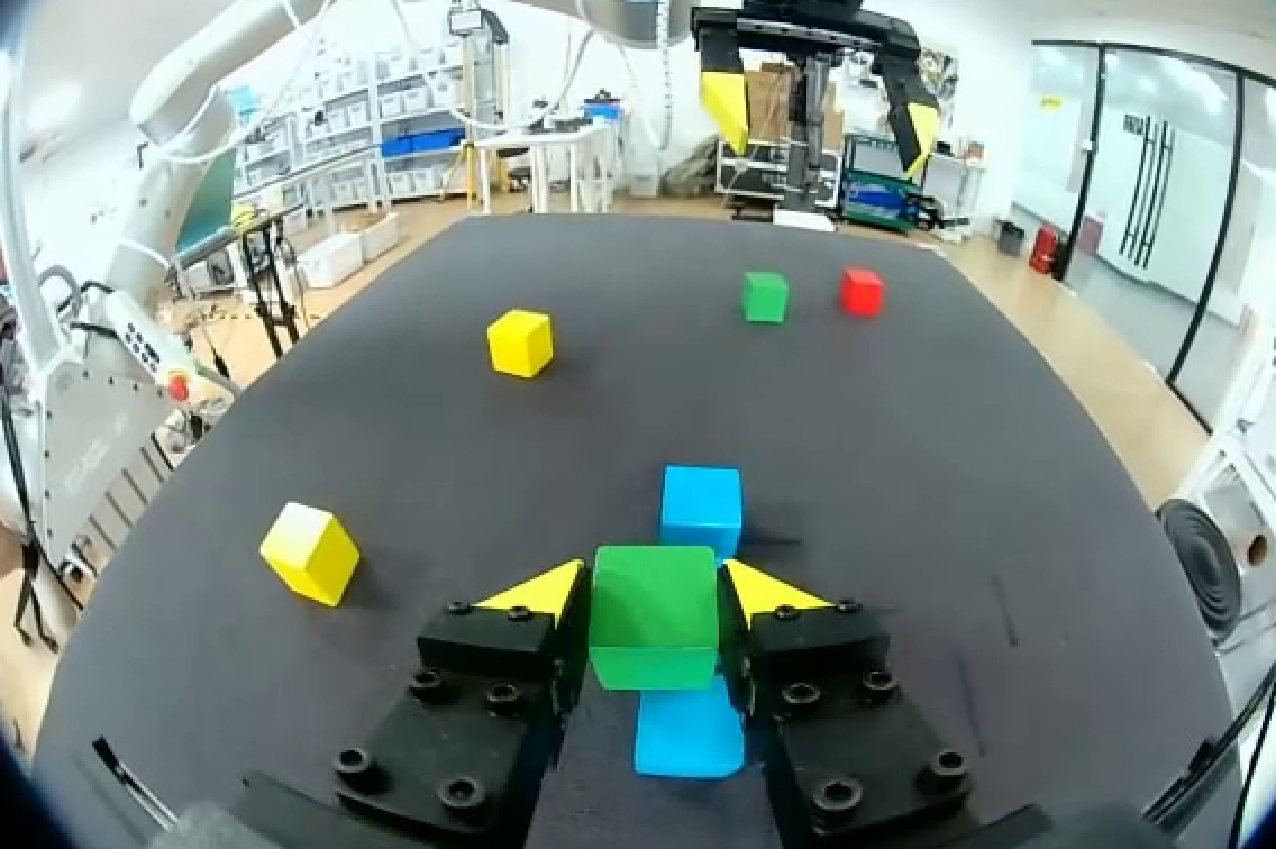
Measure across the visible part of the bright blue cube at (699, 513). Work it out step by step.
Physical size: about 3.0 cm
Endpoints: (661, 513), (742, 513)
Size in pixels = 742 - 661 = 81 px
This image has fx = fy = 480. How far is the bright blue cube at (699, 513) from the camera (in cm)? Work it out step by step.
Distance from the camera = focal length * physical size / size in pixels = 480 * 3.0 / 81 = 17.8 cm
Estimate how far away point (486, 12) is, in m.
2.810
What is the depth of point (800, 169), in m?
2.222
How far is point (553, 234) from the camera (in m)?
0.523
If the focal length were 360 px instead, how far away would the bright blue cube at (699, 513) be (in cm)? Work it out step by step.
Distance from the camera = focal length * physical size / size in pixels = 360 * 3.0 / 81 = 13.3 cm
